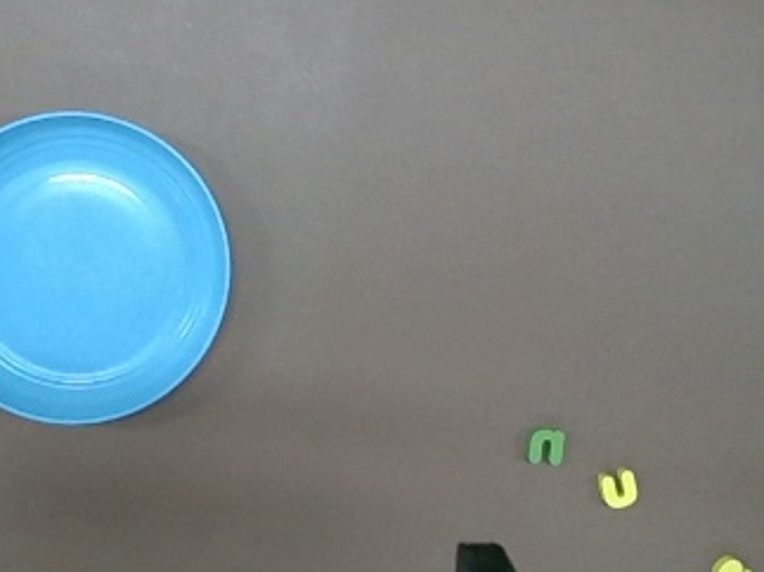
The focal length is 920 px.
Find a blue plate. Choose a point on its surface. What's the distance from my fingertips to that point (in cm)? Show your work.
Where the fingertips would meet: at (188, 562), depth: about 16.4 cm
Blue plate: at (74, 265), depth: about 59.6 cm
Forward = object depth - fingertip depth = 59.6 - 16.4 = 43.2 cm
Right of the fingertips: about -10.1 cm
Down from the fingertips: about -3.0 cm
Distance = sqrt(forward^2 + right^2 + down^2) = sqrt(43.2^2 + (-10.1)^2 + (-3.0)^2) = 44.5 cm
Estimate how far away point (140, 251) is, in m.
0.598
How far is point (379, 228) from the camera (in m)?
0.612
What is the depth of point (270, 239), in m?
0.608
